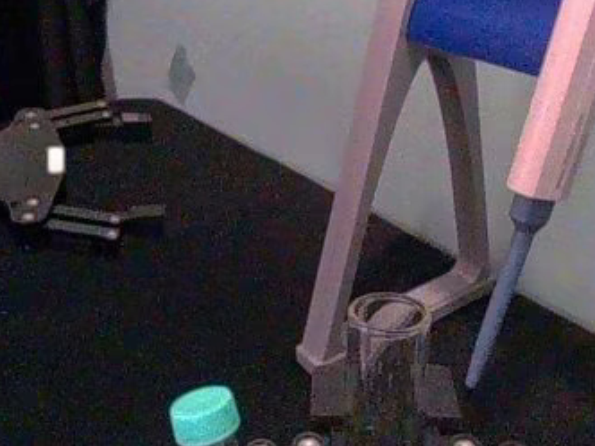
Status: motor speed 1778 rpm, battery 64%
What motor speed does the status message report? The reported motor speed is 1778 rpm.
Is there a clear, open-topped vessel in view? Yes, a clear open-topped vessel stands near the bottom of the photo.
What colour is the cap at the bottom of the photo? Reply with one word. Turquoise
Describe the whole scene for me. A dark surface holds a pale angled stand with a blue part at the top, and a pipette hangs at the right. A clear open vessel and a turquoise cap are near the bottom, and a black two-fingered gripper reaches in from the left. A pale wall is behind them.
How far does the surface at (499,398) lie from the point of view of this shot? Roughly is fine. 420 mm
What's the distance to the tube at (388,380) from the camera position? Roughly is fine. 142 mm
